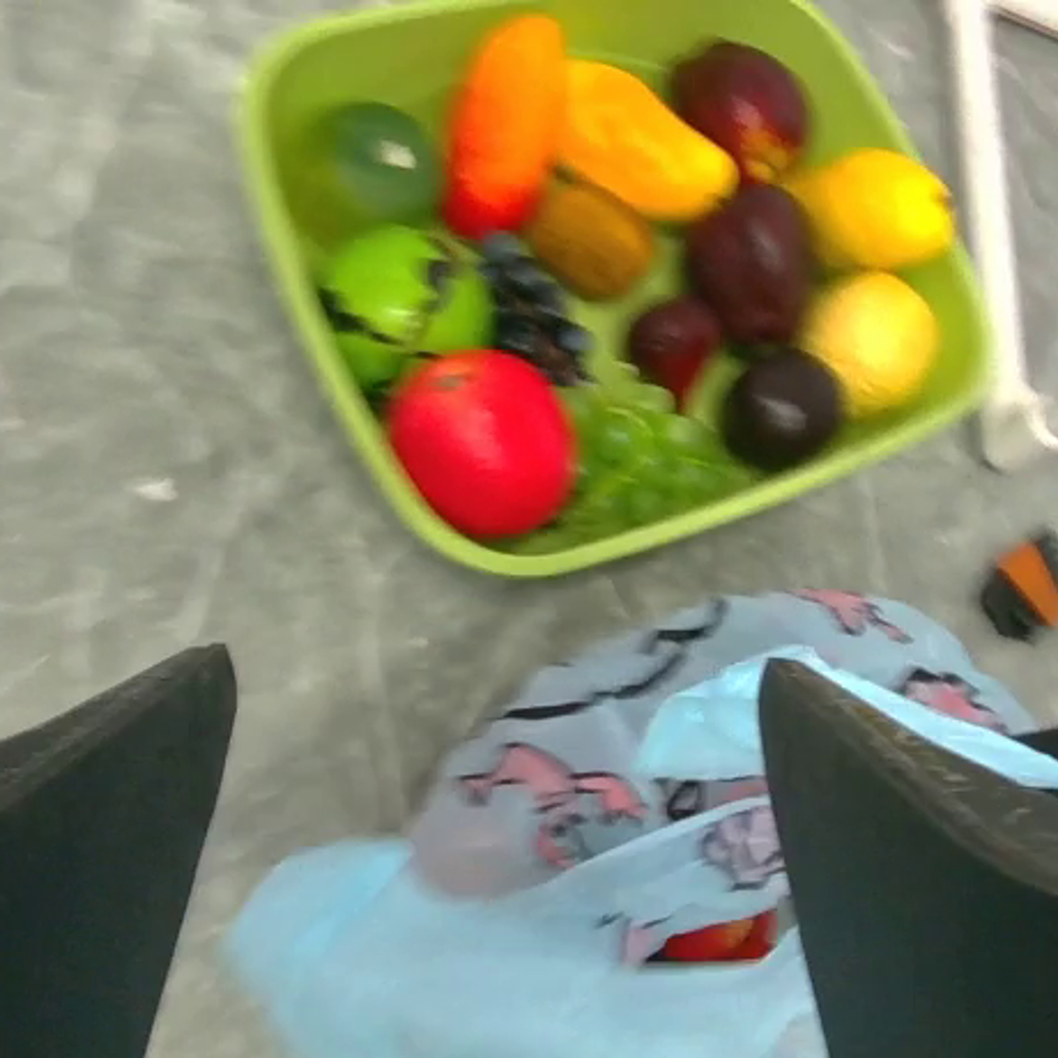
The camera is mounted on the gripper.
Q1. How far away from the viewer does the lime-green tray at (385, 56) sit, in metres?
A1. 0.474 m

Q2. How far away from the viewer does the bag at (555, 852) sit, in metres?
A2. 0.329 m

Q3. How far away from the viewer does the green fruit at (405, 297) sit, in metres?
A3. 0.419 m

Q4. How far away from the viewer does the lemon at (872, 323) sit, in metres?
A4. 0.519 m

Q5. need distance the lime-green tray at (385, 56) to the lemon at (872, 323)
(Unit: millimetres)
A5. 279 mm

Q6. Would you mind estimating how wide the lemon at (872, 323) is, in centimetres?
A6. 6.1 cm

